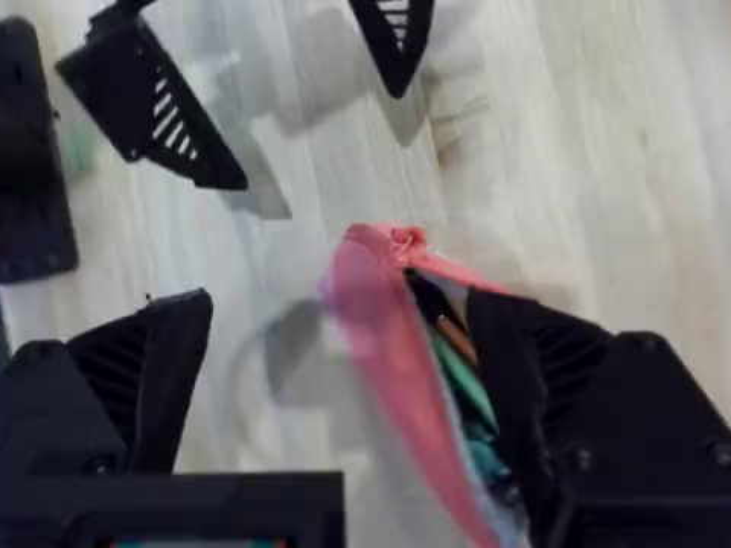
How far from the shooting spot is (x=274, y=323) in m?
0.420

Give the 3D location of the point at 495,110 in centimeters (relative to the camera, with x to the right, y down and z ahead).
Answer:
(9.5, -12.0, 41.2)

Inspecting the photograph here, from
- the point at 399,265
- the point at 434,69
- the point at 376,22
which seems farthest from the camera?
the point at 434,69

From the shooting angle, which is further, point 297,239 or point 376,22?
point 297,239

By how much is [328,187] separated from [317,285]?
0.074m

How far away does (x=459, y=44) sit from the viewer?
1.357ft

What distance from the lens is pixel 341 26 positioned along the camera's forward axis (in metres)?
0.417

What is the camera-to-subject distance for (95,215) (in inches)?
16.78

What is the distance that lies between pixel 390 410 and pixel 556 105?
24.8cm

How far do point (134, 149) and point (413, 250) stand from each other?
161 mm

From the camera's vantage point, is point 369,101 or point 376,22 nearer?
point 376,22

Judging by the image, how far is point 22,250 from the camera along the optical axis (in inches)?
16.49

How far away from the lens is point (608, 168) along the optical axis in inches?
16.09

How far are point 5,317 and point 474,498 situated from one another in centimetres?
38.3

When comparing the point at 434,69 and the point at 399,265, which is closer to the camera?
the point at 399,265

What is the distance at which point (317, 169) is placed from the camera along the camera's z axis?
1.371ft

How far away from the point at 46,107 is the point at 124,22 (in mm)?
237

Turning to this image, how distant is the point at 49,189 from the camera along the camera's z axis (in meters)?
0.419

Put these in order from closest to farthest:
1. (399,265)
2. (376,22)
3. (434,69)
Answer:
(376,22)
(399,265)
(434,69)

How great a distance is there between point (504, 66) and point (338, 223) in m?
0.167

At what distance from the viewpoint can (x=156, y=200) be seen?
1.390 feet

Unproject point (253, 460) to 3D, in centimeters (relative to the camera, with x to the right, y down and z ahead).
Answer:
(-8.5, 14.2, 42.2)

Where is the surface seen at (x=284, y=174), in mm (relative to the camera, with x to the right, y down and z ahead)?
(-62, -76, 419)
